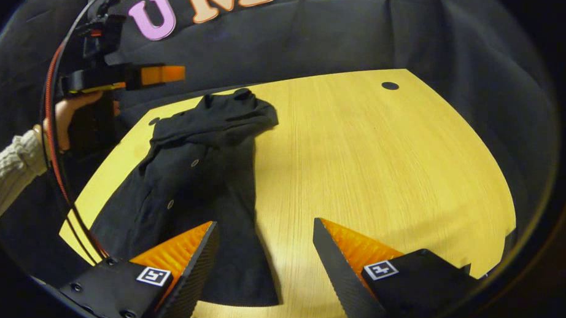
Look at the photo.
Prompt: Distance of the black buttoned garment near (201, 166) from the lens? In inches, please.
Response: 14.7 in.

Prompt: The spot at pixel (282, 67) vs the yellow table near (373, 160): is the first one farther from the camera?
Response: Yep.

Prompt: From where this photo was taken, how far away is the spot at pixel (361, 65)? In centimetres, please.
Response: 67.6 cm.

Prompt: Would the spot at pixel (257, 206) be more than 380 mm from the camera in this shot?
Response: Nope.

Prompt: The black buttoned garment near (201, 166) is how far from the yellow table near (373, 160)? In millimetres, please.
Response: 322 mm.

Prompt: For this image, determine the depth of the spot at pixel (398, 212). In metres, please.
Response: 0.245 m.

